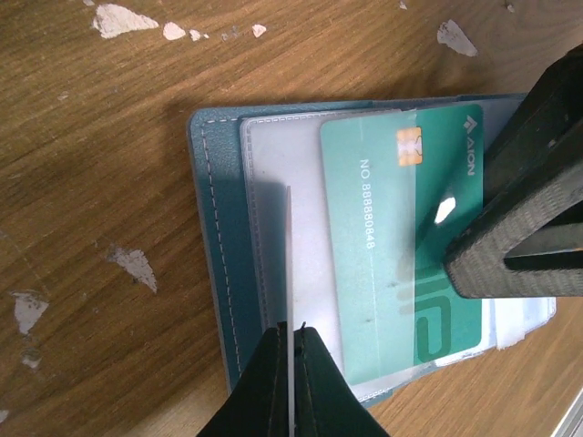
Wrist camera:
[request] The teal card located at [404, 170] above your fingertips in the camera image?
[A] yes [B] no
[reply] A
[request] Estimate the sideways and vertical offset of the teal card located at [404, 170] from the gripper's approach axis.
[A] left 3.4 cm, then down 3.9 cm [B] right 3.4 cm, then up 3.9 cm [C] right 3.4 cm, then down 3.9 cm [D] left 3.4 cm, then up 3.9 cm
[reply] B
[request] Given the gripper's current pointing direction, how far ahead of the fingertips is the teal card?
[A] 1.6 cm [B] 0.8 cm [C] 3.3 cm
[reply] C
